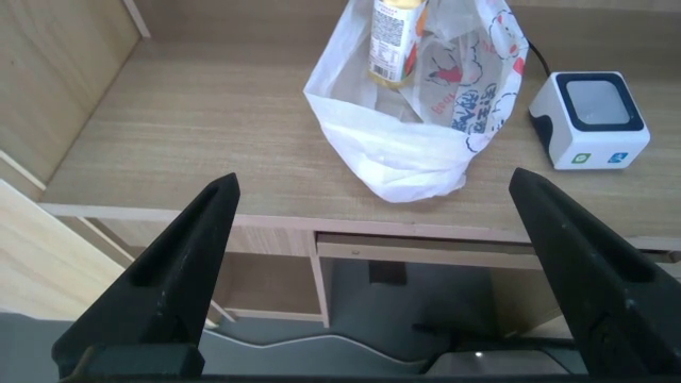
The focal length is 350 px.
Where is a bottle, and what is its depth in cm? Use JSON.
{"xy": [396, 17], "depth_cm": 42.2}
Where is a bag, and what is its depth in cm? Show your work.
Position in the image: (408, 134)
Opposite edges: (309, 101), (514, 101)
Size in the image = 514 − 309 = 205 px
True size ≈ 22.9 cm
Depth = focal length × true size ÷ size in the image = 350 × 22.9 ÷ 205 = 39.1 cm
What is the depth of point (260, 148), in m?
0.45
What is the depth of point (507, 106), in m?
0.39
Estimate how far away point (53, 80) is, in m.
0.42
